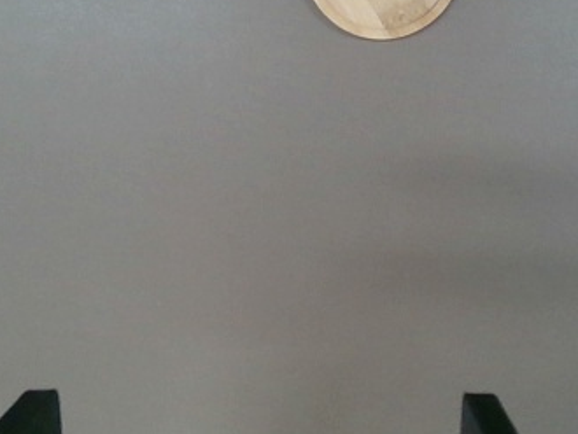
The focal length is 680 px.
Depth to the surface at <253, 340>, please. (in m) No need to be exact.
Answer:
roughly 0.66 metres
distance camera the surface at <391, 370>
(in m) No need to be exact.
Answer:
roughly 0.66 metres
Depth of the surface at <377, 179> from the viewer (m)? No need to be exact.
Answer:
roughly 0.62 metres
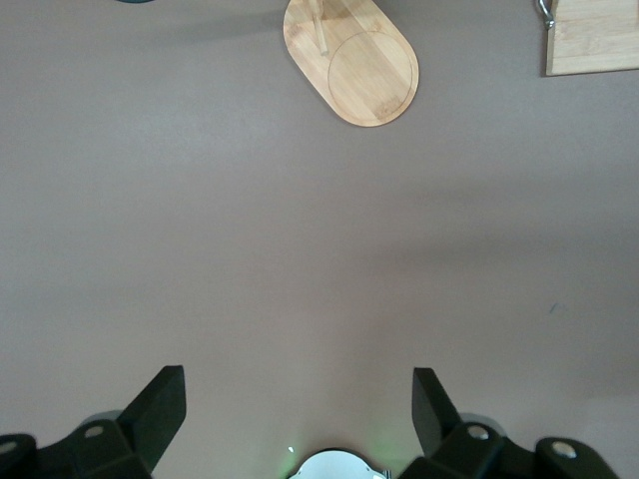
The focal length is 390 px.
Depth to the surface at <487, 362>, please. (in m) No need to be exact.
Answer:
roughly 0.66 metres
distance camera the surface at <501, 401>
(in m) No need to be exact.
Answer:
roughly 0.68 metres
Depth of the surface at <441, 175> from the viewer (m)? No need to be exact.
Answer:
roughly 0.59 metres
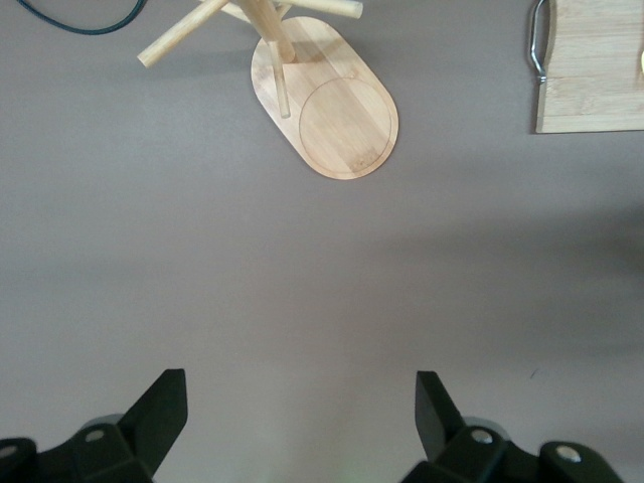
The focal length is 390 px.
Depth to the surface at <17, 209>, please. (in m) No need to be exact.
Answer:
roughly 0.56 metres
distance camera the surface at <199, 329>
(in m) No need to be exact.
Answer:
roughly 0.60 metres
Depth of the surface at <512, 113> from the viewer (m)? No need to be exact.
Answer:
roughly 0.51 metres
